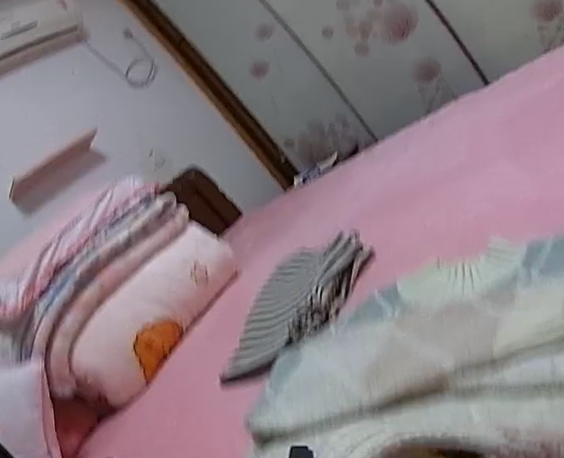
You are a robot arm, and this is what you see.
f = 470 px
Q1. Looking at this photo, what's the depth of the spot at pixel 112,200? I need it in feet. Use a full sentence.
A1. Measured from the camera, the spot at pixel 112,200 is 4.3 ft away.

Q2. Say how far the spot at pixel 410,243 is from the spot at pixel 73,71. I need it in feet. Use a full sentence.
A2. The 3D distance between the spot at pixel 410,243 and the spot at pixel 73,71 comes to 7.2 ft.

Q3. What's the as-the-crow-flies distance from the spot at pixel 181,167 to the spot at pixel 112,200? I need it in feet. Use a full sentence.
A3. The spot at pixel 112,200 lies at a distance from the spot at pixel 181,167 of about 3.8 ft.

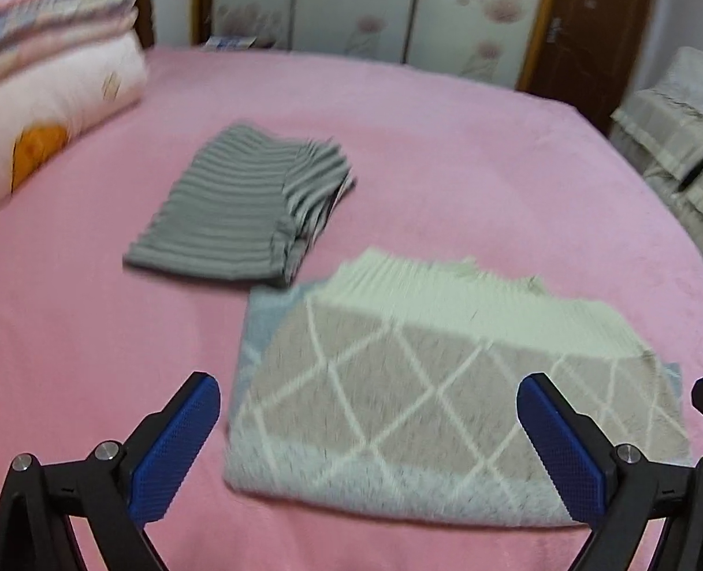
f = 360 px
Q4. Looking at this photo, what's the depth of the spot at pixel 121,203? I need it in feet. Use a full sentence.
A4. Measured from the camera, the spot at pixel 121,203 is 1.5 ft away.

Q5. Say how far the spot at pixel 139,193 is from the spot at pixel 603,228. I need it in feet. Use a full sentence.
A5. The 3D distance between the spot at pixel 139,193 and the spot at pixel 603,228 comes to 2.6 ft.

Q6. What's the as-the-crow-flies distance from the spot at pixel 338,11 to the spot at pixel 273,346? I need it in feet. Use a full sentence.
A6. The spot at pixel 273,346 lies at a distance from the spot at pixel 338,11 of about 6.7 ft.

